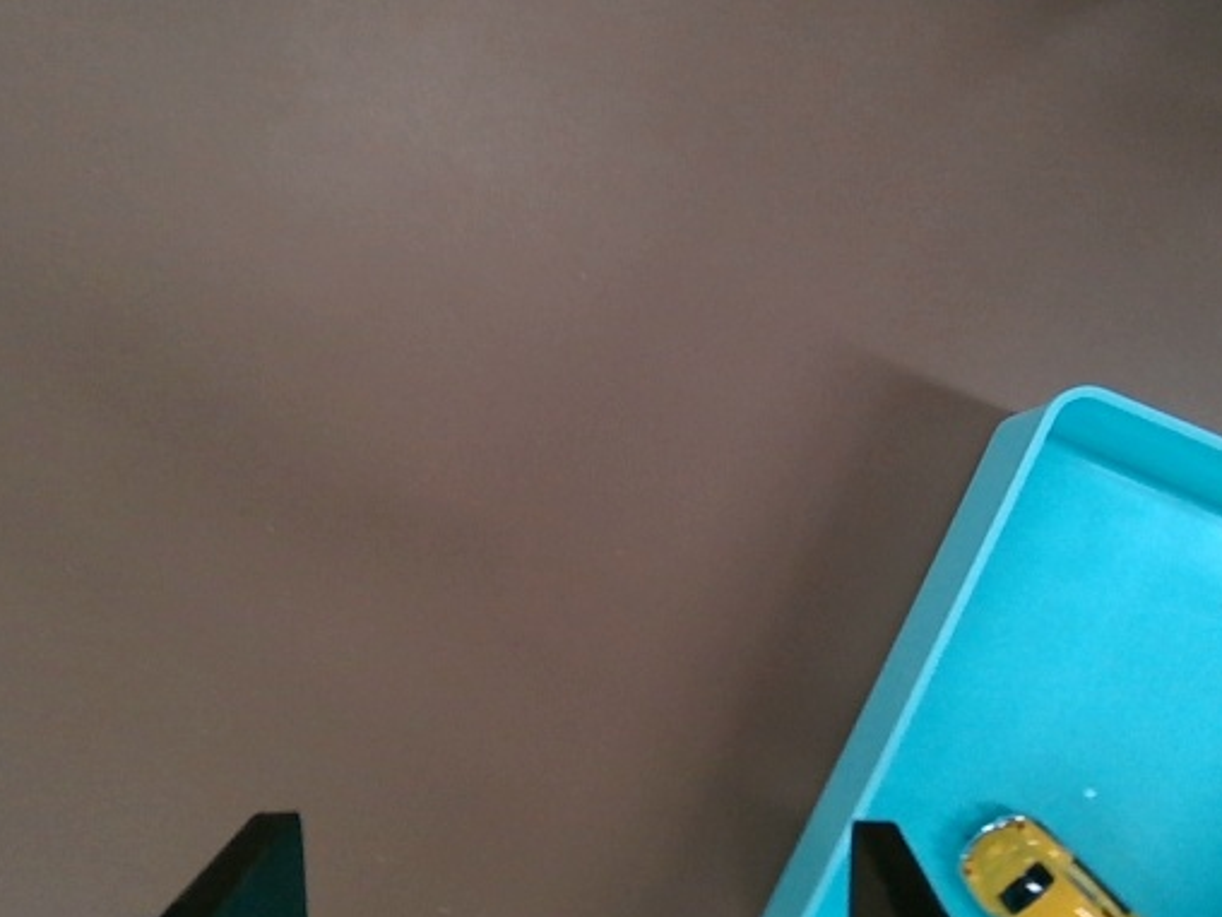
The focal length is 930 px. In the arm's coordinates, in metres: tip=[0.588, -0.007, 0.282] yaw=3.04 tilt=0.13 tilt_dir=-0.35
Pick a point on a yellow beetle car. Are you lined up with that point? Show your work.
Yellow beetle car: at (1066, 903)
Going straight down, the gripper lands at: (694, 578)
Error right in the picture ≈ 0.164 m
Error up in the picture ≈ -0.136 m
Picture right, in the arm's axes = (cos(yaw), sin(yaw)) = (cos(3.04), sin(3.04)) = (-0.995, 0.101)
Picture up, in the arm's axes = (-sin(yaw), cos(yaw)) = (-0.101, -0.995)
Move = error right × picture right + error up × picture up = 0.164 × (-0.995, 0.101) + (-0.136) × (-0.101, -0.995) = (-0.149, 0.152) m
Target = tip + move = (0.588, -0.007) + (-0.149, 0.152) = (0.439, 0.145) m
Length of the move = √((-0.149)² + 0.152²) = 0.213 m
Lined up (within 0.02 m)? 0.213 ≥ 0.02, so no
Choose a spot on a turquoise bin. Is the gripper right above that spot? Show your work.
Turquoise bin: at (910, 701)
Going straight down, the gripper lands at: (694, 578)
Error right in the picture ≈ 0.084 m
Error up in the picture ≈ -0.027 m
Picture right, in the arm's axes = (cos(yaw), sin(yaw)) = (cos(3.04), sin(3.04)) = (-0.995, 0.101)
Picture up, in the arm's axes = (-sin(yaw), cos(yaw)) = (-0.101, -0.995)
Move = error right × picture right + error up × picture up = 0.084 × (-0.995, 0.101) + (-0.027) × (-0.101, -0.995) = (-0.081, 0.035) m
Target = tip + move = (0.588, -0.007) + (-0.081, 0.035) = (0.507, 0.028) m
Length of the move = √((-0.081)² + 0.035²) = 0.088 m
Lined up (within 0.02 m)? 0.088 ≥ 0.02, so no
